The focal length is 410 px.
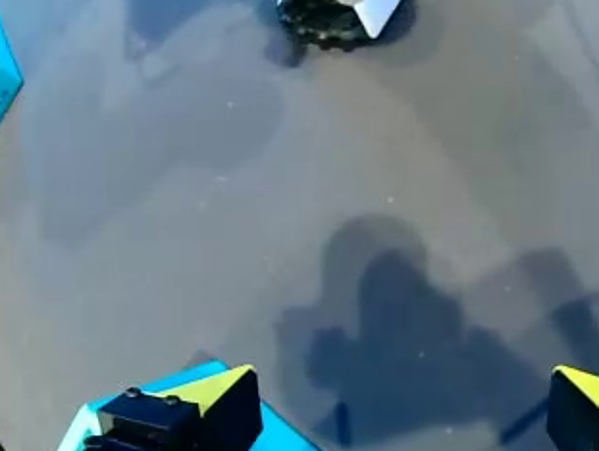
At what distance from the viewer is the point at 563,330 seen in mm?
231

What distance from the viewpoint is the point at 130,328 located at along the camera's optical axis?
31.1cm

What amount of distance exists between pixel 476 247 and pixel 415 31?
176mm

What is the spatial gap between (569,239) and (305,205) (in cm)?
19.0

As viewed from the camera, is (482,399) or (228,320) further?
(228,320)

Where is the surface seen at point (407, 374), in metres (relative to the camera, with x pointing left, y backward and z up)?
(-0.069, -0.255, -0.101)

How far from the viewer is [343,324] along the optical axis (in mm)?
270

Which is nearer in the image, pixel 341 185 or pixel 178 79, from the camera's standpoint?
pixel 341 185

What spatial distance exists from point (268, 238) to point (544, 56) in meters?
0.256

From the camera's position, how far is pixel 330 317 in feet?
0.895

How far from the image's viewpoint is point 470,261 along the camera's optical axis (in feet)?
0.836

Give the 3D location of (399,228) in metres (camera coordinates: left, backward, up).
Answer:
(-0.067, -0.270, -0.002)

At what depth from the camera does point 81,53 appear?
0.377m

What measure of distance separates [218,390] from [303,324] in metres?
0.186

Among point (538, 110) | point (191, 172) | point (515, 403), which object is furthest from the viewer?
point (191, 172)

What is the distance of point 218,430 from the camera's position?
88mm

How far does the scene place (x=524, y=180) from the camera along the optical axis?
0.253 m

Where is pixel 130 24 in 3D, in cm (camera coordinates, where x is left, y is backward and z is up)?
(19.0, -36.4, 20.1)

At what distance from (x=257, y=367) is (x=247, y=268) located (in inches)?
2.77

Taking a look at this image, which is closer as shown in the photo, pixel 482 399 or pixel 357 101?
pixel 482 399

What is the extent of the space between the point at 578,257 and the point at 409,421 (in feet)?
0.549

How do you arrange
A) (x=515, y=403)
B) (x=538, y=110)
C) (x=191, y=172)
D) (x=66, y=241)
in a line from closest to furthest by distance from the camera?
(x=515, y=403)
(x=538, y=110)
(x=191, y=172)
(x=66, y=241)

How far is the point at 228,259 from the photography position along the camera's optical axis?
0.296 metres
